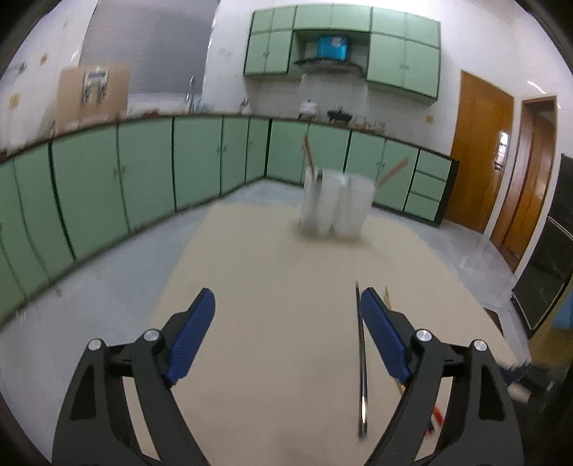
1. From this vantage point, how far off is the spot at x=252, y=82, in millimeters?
2504 millimeters
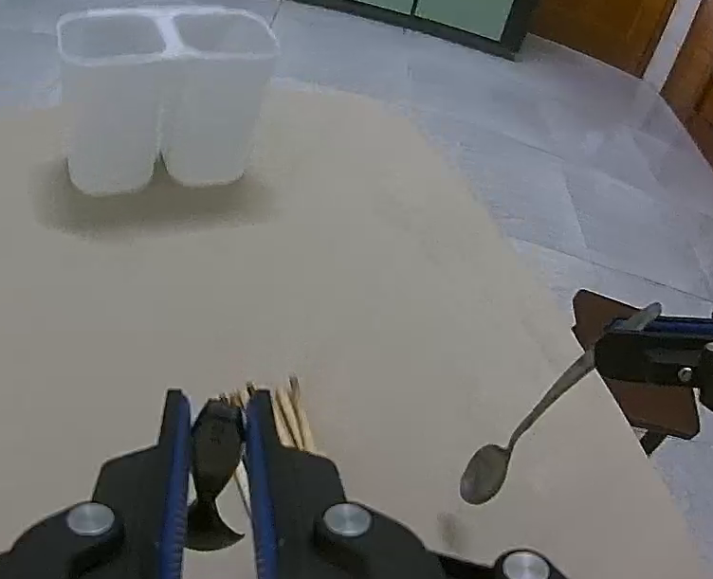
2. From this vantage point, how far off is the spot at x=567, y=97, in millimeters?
2185 millimeters
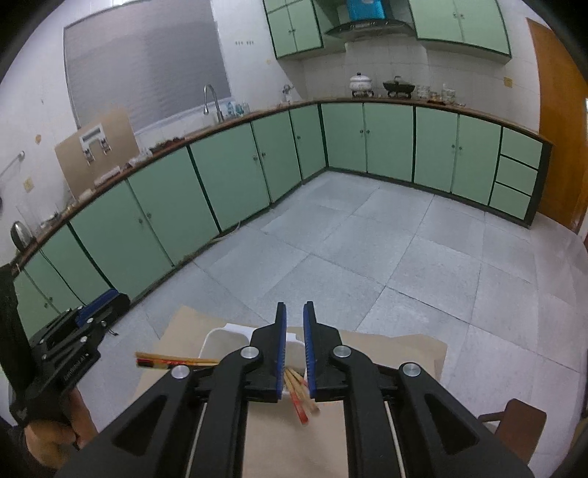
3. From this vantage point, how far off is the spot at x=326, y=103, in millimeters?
1821 millimeters
